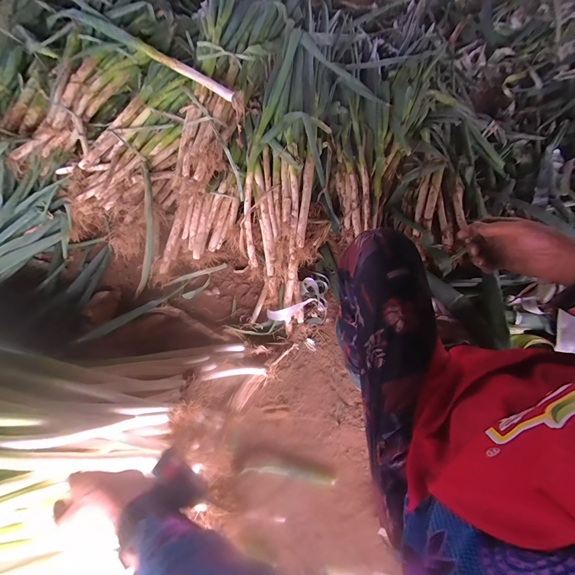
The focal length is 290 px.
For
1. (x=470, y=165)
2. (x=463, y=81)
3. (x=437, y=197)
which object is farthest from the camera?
(x=463, y=81)

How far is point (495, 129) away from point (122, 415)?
5.001ft

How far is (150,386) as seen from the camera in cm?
67.7

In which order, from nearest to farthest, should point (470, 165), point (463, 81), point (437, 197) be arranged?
point (437, 197) → point (470, 165) → point (463, 81)

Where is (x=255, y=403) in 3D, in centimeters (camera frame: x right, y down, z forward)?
(-8.3, 30.7, 77.4)

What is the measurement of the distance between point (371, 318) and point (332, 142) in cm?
75.2

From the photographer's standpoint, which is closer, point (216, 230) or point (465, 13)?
point (216, 230)

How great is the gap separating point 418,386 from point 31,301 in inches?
42.85

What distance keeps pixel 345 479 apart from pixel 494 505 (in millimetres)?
565

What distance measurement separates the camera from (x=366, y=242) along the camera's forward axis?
0.470 metres

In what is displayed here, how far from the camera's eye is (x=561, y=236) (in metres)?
0.405

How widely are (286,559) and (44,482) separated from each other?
0.510 m

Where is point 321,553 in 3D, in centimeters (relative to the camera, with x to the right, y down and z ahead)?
(7.5, 57.9, 63.7)

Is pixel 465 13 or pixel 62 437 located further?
pixel 465 13

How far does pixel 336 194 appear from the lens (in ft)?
3.297

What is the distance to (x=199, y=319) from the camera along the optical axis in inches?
34.60

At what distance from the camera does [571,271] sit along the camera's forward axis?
0.397 metres

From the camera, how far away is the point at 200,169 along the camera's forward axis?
0.823 metres

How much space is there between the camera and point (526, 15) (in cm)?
119.6

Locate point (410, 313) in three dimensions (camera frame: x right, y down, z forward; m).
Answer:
(0.176, 0.037, 0.421)

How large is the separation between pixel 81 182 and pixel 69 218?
0.113 m

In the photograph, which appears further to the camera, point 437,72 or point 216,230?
point 437,72

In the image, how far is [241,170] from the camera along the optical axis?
0.980m
